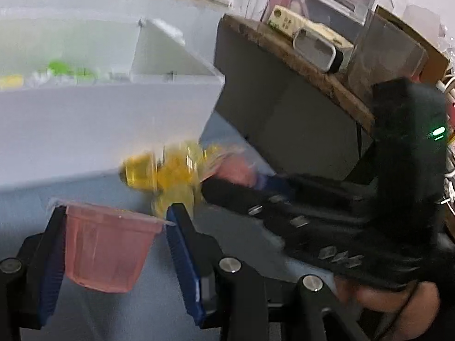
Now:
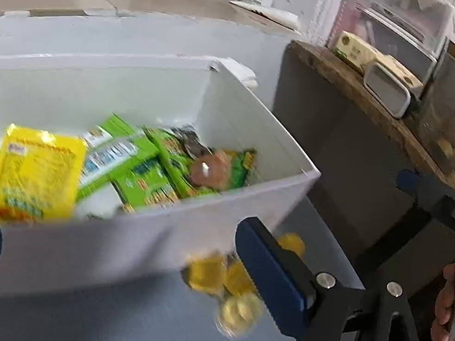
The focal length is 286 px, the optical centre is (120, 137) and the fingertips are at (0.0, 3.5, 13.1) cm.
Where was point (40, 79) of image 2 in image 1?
[2, 30]
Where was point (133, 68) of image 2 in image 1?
[76, 22]
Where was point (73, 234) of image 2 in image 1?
[27, 99]
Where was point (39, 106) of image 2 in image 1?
[0, 53]
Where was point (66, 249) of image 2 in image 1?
[22, 118]
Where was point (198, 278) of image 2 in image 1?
[134, 177]
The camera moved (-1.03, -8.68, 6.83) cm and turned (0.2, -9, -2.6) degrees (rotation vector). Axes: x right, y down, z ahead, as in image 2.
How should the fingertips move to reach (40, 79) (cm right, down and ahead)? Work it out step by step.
Match in image 1: (2, 30)
Lens distortion: too large to triangulate
Depth ≈ 30.4 cm
Right of the camera ≈ -8.9 cm
Down from the camera ≈ -6.4 cm
Offset = (right, down, depth) - fingertips = (-8.9, -6.4, 30.4) - (0.0, 3.5, 13.1) = (-8.9, -9.9, 17.3) cm
Is that point where the fingertips would close? no
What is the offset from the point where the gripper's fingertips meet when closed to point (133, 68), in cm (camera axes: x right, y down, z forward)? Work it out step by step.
Match in image 1: (76, 22)
Lens distortion: too large to triangulate
Depth ≈ 32.6 cm
Right of the camera = (x - centre x) * depth / focal length = (133 - 120) * 32.6 / 286 = 1.5 cm
Down from the camera = (y - centre y) * depth / focal length = (68 - 137) * 32.6 / 286 = -7.9 cm
Offset = (right, down, depth) - fingertips = (1.5, -7.9, 32.6) - (0.0, 3.5, 13.1) = (1.5, -11.4, 19.5) cm
Is that point where the fingertips would close? no
